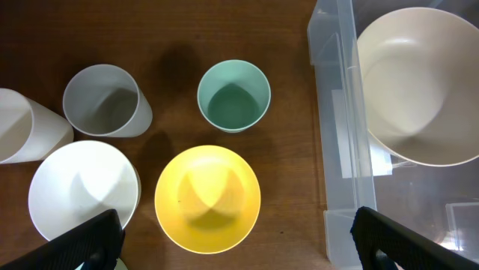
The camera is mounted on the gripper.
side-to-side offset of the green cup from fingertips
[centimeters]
About 0.8 centimeters left.
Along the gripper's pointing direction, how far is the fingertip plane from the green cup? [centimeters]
That'd be 25.0 centimeters.
